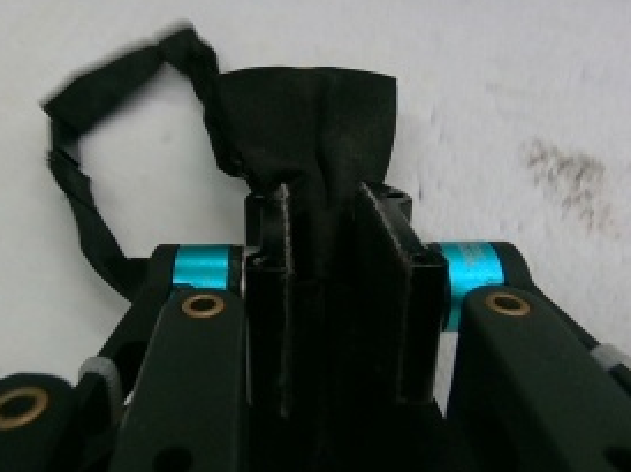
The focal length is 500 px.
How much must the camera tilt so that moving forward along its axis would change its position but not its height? about 59°
